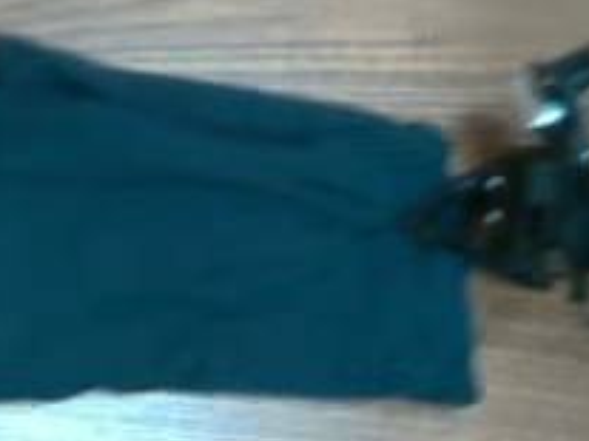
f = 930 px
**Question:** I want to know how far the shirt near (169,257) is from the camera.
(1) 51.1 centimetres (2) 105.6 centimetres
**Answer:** 1

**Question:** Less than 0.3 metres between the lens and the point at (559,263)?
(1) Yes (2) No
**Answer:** 2

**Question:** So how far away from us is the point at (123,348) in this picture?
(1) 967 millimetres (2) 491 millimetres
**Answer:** 2

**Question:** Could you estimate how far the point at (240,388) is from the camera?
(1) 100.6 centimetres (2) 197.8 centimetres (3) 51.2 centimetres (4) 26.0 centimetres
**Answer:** 3

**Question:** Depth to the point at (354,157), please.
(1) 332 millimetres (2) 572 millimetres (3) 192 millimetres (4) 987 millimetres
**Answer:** 2

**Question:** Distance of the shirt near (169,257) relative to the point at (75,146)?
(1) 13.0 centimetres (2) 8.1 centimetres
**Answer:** 2

